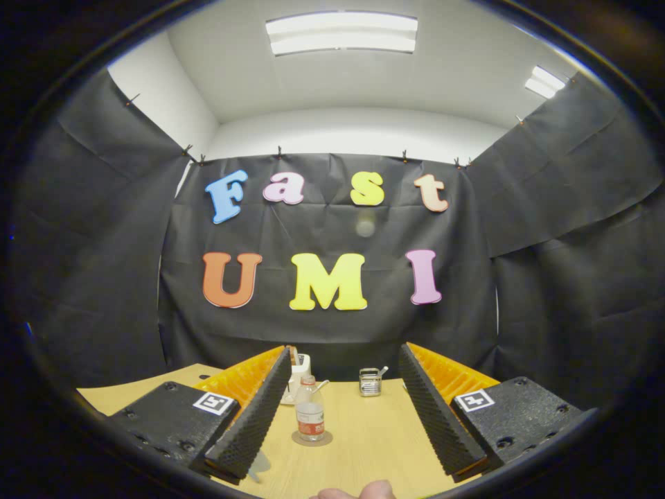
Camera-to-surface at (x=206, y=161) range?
Looks like 1.421 m.
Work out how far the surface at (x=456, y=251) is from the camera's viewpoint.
Around 1.063 m.
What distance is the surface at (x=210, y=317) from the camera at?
Around 0.974 m.
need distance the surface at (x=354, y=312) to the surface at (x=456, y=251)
I get 0.636 m.
